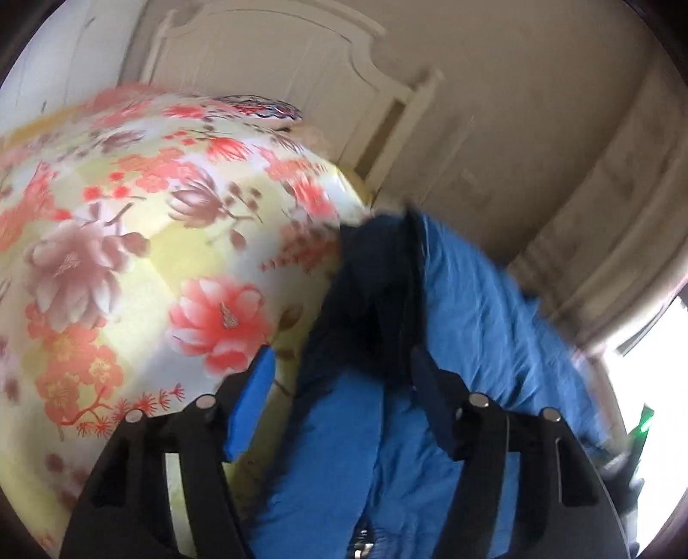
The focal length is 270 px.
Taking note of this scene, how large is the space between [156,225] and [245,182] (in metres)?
0.120

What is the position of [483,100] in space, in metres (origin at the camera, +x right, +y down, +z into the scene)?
(0.545, -0.706, 0.737)

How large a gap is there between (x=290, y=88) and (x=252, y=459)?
3.804 feet

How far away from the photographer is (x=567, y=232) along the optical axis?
66.9 centimetres

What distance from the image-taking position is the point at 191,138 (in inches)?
9.09

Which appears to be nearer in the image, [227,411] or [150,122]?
[227,411]

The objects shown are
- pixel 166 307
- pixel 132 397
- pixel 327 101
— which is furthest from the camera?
pixel 327 101

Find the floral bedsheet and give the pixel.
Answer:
(129, 258)

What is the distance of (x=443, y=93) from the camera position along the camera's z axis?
76.6 cm

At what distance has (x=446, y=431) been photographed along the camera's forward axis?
71mm

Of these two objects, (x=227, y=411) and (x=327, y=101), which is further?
(x=327, y=101)

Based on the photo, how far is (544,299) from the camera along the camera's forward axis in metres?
0.746

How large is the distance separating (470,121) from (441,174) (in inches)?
10.19

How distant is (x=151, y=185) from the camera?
0.168 m

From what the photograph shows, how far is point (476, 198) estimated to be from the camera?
0.968 metres

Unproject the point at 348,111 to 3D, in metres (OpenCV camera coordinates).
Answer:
(0.021, -0.662, 0.870)

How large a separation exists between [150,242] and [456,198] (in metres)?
1.082

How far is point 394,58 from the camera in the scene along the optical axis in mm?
723
